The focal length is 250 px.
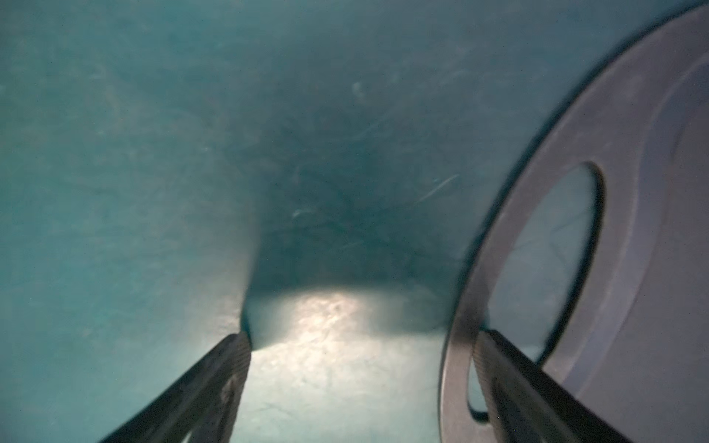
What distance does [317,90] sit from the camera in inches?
2.93

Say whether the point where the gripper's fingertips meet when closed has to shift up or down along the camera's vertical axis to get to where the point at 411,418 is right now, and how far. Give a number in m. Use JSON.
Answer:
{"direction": "down", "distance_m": 0.025}

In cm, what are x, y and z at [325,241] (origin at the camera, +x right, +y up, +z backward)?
(-0.9, -0.8, -8.5)

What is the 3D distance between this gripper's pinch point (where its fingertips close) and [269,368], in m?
0.038

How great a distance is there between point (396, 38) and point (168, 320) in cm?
11.8

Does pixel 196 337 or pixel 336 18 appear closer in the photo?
pixel 336 18

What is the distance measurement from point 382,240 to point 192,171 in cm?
6.5

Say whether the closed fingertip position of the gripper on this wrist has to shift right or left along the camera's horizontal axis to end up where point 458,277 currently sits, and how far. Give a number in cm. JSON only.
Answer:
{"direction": "right", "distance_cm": 3.2}

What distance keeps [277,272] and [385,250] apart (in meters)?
0.038

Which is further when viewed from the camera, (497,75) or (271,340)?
(271,340)

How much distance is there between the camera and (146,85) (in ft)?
0.246

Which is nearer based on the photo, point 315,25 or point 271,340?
point 315,25

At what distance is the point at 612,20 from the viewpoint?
0.227ft

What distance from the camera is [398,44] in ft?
0.234

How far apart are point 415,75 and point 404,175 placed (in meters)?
0.027

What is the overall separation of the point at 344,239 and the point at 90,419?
0.131 metres

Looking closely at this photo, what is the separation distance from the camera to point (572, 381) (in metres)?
0.096

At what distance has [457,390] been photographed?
0.318 ft

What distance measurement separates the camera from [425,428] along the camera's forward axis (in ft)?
0.334

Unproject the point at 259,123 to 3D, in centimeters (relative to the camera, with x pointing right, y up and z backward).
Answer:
(-2.9, 2.7, -7.7)

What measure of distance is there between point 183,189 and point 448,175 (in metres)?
0.086

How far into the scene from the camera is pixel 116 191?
82mm

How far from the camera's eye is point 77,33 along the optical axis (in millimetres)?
72

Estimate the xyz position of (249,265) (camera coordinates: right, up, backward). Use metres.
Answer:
(-0.036, -0.016, -0.087)

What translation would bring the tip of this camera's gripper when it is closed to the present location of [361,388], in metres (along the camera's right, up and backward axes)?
(-0.001, -0.011, -0.002)
